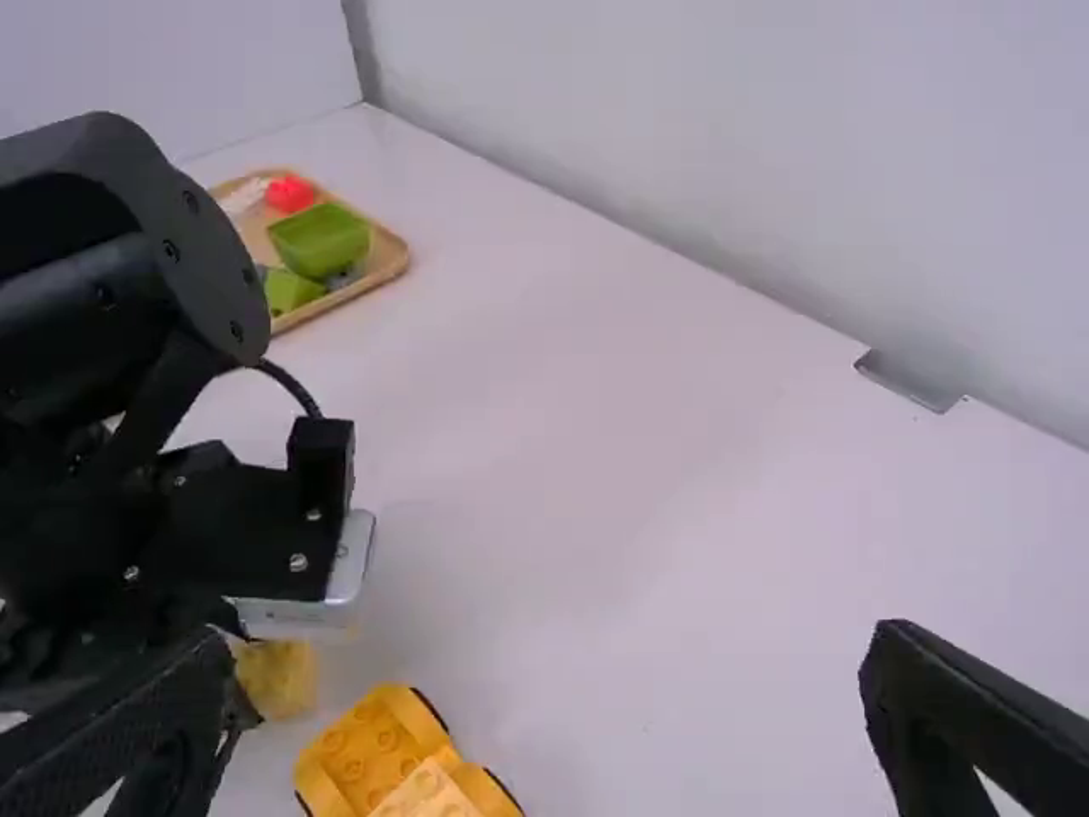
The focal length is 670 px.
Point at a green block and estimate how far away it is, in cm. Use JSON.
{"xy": [290, 290], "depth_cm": 51.0}
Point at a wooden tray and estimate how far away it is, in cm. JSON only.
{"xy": [387, 259], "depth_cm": 57.9}
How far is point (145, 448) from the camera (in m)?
0.19
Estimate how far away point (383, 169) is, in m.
0.72
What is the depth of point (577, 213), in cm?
63.3
